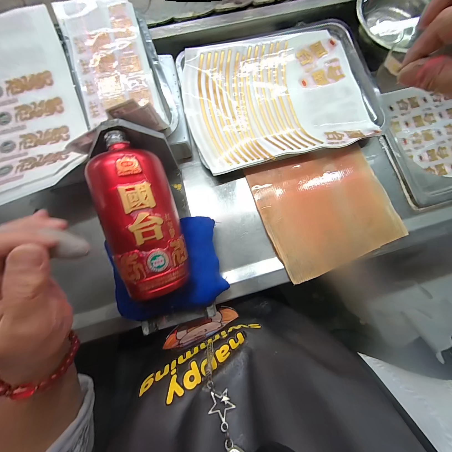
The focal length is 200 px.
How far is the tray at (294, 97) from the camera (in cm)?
35.6
